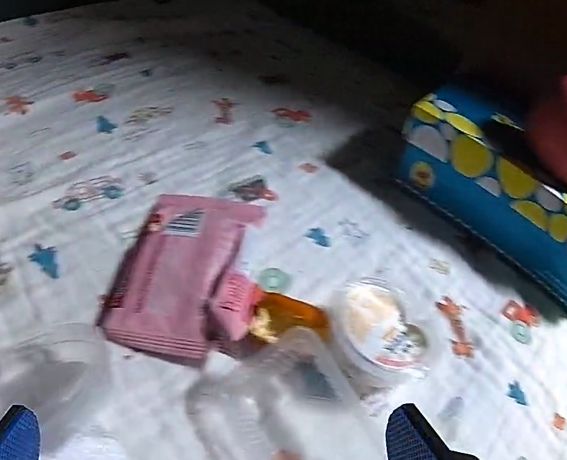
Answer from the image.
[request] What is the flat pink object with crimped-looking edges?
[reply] A pink packet
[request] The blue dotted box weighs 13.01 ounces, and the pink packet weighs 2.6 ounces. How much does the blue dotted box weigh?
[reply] The blue dotted box weighs 13.01 ounces.
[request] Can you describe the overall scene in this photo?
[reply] Several small items, including a pink packet and clear plastic containers, lie on a white cloth printed with little cars and other colourful figures. A blue box with yellow and white dots sits at the right, and the background is dark. Two blue-and-black gripper tips show at the bottom corners.
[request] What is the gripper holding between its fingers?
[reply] Nothing appears to be gripped
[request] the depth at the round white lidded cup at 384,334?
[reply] 23.6 centimeters.
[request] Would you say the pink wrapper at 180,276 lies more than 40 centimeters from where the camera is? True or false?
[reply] False.
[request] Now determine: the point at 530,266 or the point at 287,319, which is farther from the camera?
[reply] The point at 530,266.
